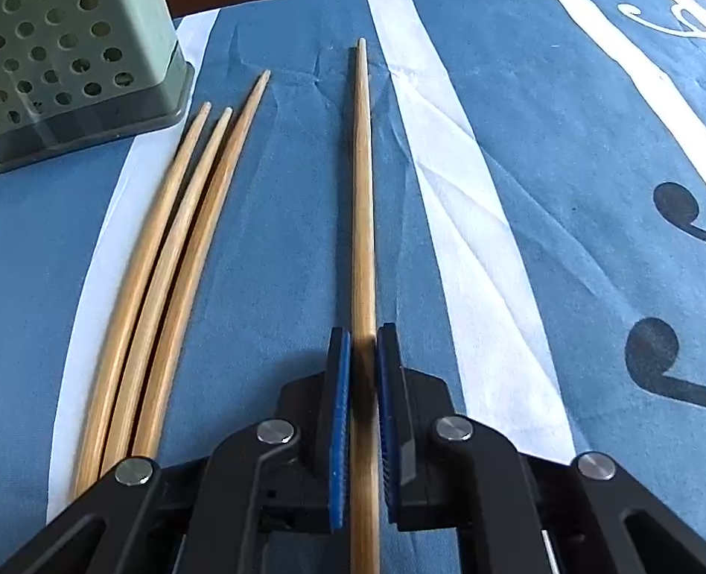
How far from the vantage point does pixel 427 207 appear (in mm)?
161

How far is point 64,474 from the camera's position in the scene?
119mm

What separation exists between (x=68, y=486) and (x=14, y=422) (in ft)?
0.119

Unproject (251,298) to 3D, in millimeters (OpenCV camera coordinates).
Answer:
(-33, 4, 148)

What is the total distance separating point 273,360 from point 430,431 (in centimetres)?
6.8

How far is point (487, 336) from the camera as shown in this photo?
0.133 m

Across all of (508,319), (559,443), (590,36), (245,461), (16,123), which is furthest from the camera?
(590,36)

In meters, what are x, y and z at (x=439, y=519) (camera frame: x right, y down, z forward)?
(0.014, 0.039, 0.069)

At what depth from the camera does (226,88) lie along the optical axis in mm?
214

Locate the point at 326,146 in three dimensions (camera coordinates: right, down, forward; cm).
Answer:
(-1.1, -5.7, 18.3)

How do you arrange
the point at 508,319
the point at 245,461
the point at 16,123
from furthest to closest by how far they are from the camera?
the point at 16,123 → the point at 508,319 → the point at 245,461

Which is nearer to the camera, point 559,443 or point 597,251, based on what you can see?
point 559,443

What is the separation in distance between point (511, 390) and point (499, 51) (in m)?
0.182

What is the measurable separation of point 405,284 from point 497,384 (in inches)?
1.69

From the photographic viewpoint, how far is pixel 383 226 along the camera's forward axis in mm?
158

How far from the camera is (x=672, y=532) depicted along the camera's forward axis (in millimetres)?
50

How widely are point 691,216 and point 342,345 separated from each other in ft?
0.479

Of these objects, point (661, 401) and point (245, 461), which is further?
point (661, 401)

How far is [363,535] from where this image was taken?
0.105 meters

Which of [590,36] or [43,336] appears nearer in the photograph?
[43,336]

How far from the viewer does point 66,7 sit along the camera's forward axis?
139 millimetres

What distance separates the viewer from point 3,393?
0.441ft

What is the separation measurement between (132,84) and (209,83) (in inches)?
1.92
